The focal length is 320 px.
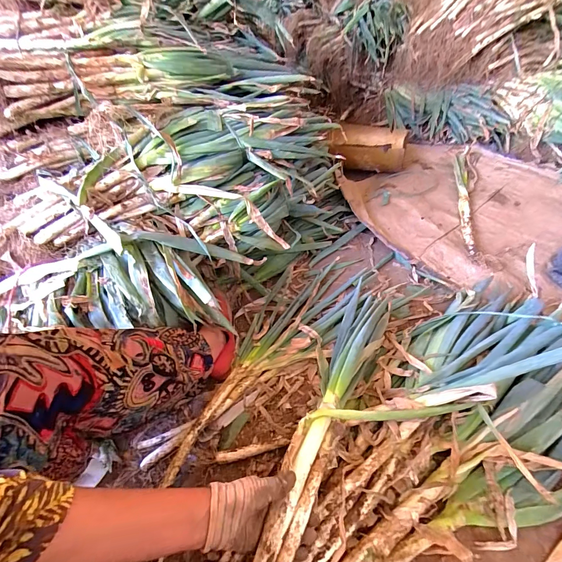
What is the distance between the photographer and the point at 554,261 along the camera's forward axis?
0.879m

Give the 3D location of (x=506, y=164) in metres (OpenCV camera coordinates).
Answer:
(0.962, -0.499, 1.356)

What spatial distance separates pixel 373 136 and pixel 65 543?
5.547ft

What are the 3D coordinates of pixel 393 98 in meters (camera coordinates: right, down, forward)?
(0.613, -0.992, 1.729)

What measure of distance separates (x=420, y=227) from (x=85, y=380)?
104.0cm

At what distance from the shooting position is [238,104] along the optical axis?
81.8 centimetres

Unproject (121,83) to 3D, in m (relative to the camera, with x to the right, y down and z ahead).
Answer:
(-0.400, -0.495, 0.797)

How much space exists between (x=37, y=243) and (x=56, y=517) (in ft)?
1.969

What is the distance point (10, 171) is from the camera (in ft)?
2.598

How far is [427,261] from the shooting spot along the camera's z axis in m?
0.971

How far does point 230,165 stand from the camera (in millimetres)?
787

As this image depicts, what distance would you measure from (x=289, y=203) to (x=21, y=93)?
0.670m

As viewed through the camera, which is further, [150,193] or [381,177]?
[381,177]

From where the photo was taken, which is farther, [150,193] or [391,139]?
[391,139]

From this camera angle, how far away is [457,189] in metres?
1.261

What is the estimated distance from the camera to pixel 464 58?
1.434 metres

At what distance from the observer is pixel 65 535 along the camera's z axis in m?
0.317

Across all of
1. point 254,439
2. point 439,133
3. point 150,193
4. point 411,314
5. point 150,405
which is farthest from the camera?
point 439,133

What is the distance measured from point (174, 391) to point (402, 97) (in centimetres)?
179.4

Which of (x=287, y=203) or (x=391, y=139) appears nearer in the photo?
(x=287, y=203)

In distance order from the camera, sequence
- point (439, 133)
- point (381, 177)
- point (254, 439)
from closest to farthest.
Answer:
point (254, 439)
point (381, 177)
point (439, 133)

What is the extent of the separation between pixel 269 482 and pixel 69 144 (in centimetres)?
93.4

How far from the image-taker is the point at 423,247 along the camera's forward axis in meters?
1.025
